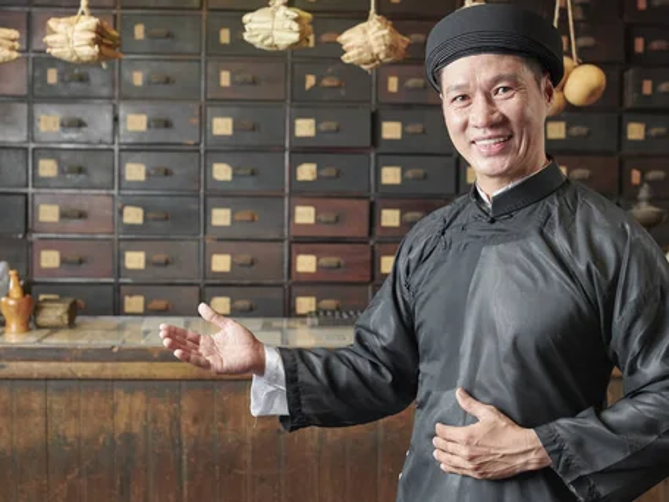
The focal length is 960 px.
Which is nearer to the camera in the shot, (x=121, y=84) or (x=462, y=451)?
(x=462, y=451)

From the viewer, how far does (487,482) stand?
4.21 ft

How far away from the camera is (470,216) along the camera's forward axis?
1.41m

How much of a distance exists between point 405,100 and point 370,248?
2.38 feet

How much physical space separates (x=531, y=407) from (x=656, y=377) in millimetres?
165

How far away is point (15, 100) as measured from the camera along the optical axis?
454cm

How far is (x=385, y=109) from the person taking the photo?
15.0 feet

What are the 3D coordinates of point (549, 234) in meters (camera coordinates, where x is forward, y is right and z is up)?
(1.31, 0.29, 0.02)

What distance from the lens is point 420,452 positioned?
1370mm

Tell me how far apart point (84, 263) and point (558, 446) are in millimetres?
3697

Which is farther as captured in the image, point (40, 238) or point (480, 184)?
point (40, 238)

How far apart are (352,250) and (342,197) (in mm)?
257

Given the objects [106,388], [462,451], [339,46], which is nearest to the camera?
[462,451]

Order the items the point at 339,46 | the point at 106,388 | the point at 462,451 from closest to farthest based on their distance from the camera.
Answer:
the point at 462,451 < the point at 106,388 < the point at 339,46

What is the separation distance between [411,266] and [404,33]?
3.25m

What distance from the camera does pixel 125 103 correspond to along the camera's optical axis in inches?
178

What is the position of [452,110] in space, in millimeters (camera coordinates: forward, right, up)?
(1307, 161, 191)

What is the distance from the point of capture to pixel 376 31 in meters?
3.01

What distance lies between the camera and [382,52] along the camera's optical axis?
3.04m

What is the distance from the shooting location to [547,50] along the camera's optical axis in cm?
129

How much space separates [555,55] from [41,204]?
369 centimetres

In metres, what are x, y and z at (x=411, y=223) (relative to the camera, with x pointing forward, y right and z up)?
(4.62, 0.37, 0.13)
